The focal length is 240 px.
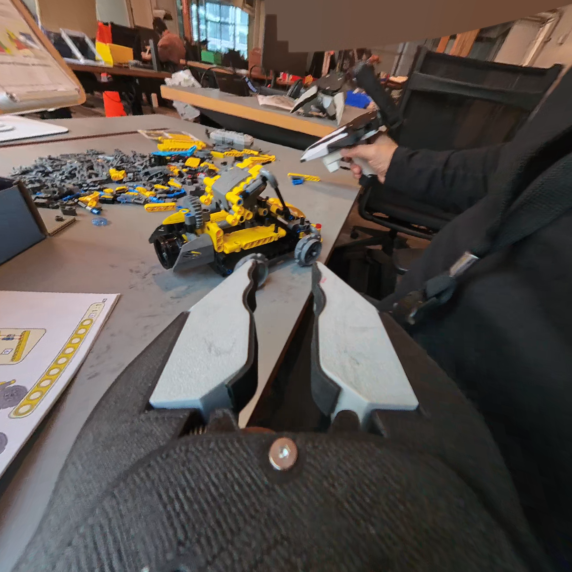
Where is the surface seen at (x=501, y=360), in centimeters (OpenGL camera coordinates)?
(13.4, -4.6, -14.9)

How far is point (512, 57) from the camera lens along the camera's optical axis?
4.884 m

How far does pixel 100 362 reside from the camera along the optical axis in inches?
6.37

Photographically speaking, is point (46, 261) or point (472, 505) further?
point (46, 261)

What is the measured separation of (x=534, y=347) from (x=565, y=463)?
0.180 ft

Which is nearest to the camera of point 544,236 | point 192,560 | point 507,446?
point 192,560

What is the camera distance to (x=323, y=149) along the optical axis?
18.21 inches

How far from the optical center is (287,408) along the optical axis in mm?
163

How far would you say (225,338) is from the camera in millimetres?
82

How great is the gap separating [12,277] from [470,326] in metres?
0.370

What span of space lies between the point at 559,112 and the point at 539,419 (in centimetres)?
24.1

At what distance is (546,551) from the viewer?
11.4 centimetres

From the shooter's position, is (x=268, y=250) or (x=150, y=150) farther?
(x=150, y=150)

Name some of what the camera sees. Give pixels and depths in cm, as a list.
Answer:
- open instruction booklet (46, 356): 15.8 cm
- grey table (108, 263): 23.6 cm
- black chair (464, 124): 91.5 cm

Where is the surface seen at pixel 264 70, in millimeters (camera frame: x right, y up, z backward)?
(-103, 1041, -1160)

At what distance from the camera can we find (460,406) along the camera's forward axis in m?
0.062

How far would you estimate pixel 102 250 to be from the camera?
0.816ft

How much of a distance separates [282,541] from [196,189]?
0.406 metres
